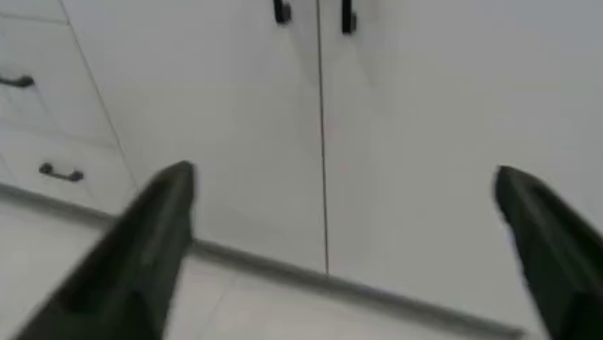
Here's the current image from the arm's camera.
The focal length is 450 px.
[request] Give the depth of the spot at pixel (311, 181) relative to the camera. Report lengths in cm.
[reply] I'd say 68.5 cm.
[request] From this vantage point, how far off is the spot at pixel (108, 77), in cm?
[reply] Roughly 71.0 cm.
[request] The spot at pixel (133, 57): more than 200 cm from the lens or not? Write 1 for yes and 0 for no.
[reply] 0
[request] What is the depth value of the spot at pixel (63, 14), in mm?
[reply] Estimated at 660 mm.
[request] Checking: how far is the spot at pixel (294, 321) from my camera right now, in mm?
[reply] It's about 851 mm away.
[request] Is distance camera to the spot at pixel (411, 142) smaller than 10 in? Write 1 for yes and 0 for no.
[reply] 0
